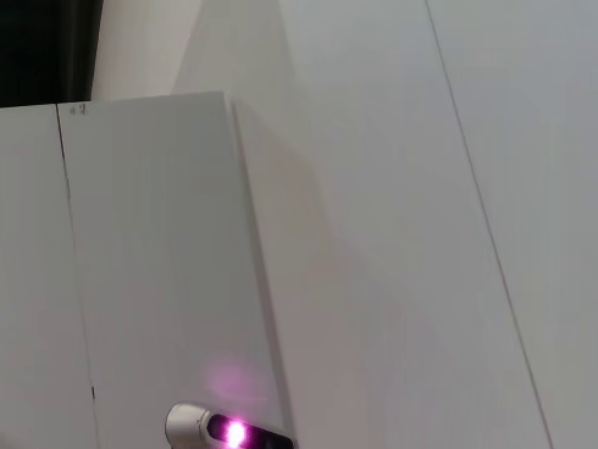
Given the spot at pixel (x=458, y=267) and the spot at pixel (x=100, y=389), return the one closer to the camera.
The spot at pixel (x=458, y=267)
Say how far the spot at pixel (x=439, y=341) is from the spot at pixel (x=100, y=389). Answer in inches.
28.7 inches
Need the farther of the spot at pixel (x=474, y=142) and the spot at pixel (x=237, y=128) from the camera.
The spot at pixel (x=237, y=128)
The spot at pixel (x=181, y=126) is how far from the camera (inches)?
60.6 inches
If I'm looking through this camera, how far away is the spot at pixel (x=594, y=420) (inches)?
27.6 inches
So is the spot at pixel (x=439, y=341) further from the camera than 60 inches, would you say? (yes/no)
No
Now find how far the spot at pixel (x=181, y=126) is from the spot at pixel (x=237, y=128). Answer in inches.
4.6 inches
